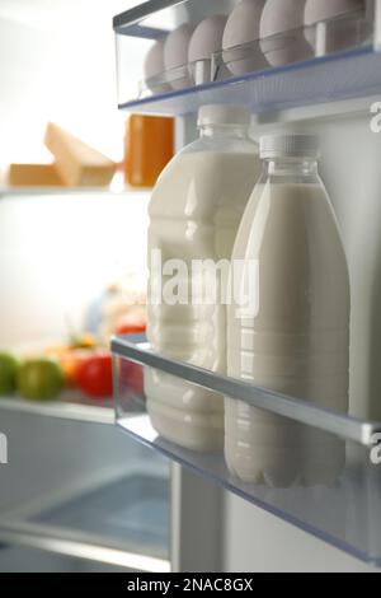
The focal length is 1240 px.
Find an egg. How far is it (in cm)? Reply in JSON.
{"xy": [206, 45], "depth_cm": 106.8}
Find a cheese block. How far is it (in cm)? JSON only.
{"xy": [78, 159], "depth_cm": 156.4}
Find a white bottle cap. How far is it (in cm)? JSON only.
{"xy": [288, 146], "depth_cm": 101.1}
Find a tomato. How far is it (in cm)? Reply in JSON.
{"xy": [95, 375], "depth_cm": 159.5}
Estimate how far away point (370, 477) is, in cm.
93.8
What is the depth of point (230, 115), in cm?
110.7
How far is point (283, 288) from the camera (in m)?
1.00
